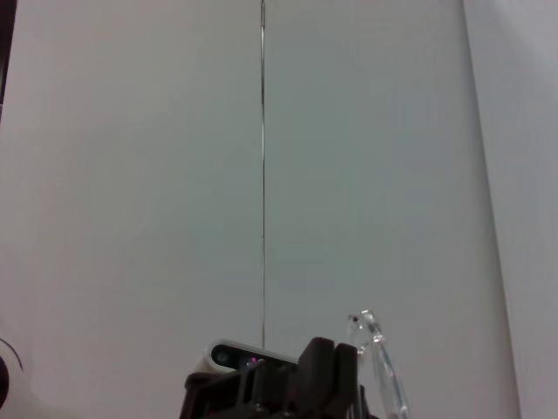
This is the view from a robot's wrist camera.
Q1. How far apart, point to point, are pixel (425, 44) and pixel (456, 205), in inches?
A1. 10.5 inches.

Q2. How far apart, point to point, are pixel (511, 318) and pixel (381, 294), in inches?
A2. 7.0 inches.

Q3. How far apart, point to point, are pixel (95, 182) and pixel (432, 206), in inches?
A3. 19.6 inches.

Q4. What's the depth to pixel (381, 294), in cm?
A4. 77.2 centimeters.

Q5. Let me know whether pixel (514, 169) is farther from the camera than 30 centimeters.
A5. Yes.

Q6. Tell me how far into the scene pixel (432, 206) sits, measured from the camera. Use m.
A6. 0.802 meters.

